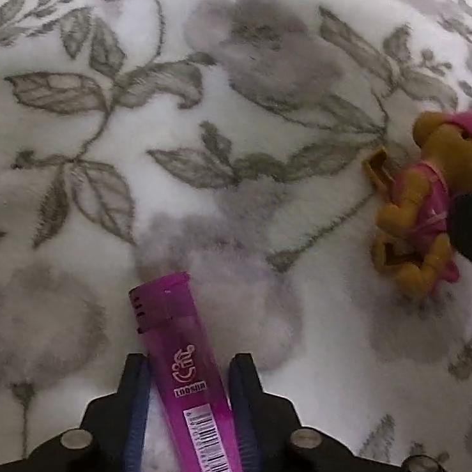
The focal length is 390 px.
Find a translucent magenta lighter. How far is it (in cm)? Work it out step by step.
Pixel: (181, 357)
Edge pixels: (163, 405), (223, 386)
Size in the image = sqrt((223 - 163)^2 + (405 - 386)^2) = 63 px
True size: about 1.9 cm
Depth = focal length * true size / size in the image = 390 * 1.9 / 63 = 11.8 cm
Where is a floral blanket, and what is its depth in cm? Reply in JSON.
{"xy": [21, 115], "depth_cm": 15.0}
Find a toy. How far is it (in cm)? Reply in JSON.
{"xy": [461, 147], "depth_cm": 11.4}
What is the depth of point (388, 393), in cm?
12.4
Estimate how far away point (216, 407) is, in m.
0.115
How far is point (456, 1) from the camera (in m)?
0.175
